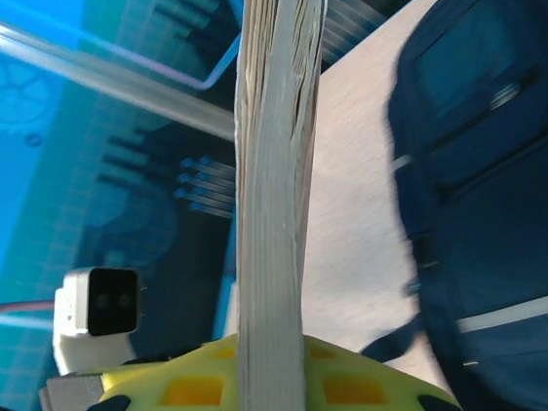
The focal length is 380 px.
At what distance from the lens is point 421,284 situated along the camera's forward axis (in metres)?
0.340

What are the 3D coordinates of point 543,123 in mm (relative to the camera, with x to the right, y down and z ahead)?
(179, -55, 254)

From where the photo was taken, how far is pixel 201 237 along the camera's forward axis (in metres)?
0.829

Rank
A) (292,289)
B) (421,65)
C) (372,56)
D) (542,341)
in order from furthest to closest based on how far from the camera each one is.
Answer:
(372,56) → (421,65) → (542,341) → (292,289)

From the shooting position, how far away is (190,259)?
80.7 cm

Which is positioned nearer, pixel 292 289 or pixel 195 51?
pixel 292 289

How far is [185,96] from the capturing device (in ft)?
2.711

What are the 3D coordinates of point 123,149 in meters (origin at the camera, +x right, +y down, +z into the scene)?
(-0.311, -0.115, 0.778)

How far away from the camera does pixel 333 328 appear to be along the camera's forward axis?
466mm

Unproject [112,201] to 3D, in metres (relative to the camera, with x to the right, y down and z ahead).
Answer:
(-0.321, -0.009, 0.750)

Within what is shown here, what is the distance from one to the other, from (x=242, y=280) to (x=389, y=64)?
0.522 meters

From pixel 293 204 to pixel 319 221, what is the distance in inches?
19.55

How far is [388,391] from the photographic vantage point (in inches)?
2.53

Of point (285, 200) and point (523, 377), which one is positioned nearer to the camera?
point (285, 200)

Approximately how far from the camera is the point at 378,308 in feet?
1.356

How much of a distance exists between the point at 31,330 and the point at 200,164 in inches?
17.89

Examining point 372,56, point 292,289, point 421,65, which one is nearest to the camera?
point 292,289

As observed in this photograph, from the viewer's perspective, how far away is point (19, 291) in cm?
64.0

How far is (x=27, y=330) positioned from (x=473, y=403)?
26.63 inches

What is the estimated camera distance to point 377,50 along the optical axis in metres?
0.547

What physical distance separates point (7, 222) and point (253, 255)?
751mm

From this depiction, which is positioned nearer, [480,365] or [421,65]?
[480,365]
